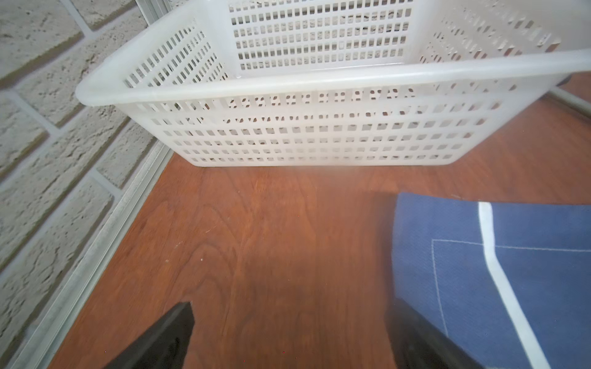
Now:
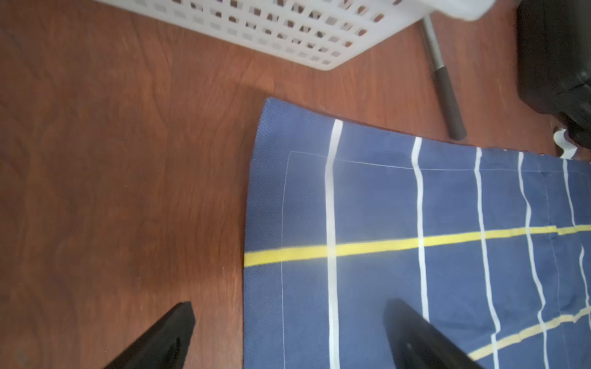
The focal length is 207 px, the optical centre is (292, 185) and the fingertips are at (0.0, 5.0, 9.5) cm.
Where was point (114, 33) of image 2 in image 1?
[284, 179]
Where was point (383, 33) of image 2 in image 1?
[503, 118]
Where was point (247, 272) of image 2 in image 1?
out of view
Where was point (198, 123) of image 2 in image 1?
[338, 225]
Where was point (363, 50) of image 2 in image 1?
[484, 138]
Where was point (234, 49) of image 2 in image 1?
[358, 168]
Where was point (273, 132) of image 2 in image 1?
[410, 222]
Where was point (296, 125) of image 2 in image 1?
[432, 212]
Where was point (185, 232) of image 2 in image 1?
[334, 327]
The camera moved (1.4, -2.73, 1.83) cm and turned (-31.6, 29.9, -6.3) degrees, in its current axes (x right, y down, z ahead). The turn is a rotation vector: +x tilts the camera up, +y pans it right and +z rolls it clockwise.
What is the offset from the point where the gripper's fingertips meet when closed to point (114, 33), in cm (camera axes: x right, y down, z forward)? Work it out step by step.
Match in image 1: (284, 179)
Lens distortion: small
Without the rotation = (284, 179) rotated by (31.6, -29.9, 6.3) degrees = (152, 21)
Disparity in x = 152 - 114 = 38 px
Pixels from centre = 152 - 292 = -140 px
Depth = (focal length * move right - pixels from centre * move ahead) / disparity = (207 * 1.4 - (-140) * 1.83) / 38 = (289.8 - (-256.2)) / 38 = 546 / 38 = 14.4 cm
Right of the camera: about -12.4 cm
Down from the camera: about -10.0 cm
Offset = (right, down, depth) - fingertips = (-12.4, -10.0, 14.4) - (0.0, 5.0, 9.5) = (-12.4, -15.0, 4.9) cm
Is that point where the fingertips would close? no
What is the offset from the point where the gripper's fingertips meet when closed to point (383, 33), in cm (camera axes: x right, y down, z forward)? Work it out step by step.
Match in image 1: (503, 118)
Lens distortion: small, but non-square pixels can throw off triangulation
Depth by eye: about 12.7 cm
Right of the camera: about 5.6 cm
Down from the camera: about -8.7 cm
Offset = (right, down, depth) - fingertips = (5.6, -8.7, 12.7) - (0.0, 5.0, 9.5) = (5.6, -13.7, 3.2) cm
Is that point where the fingertips would close? no
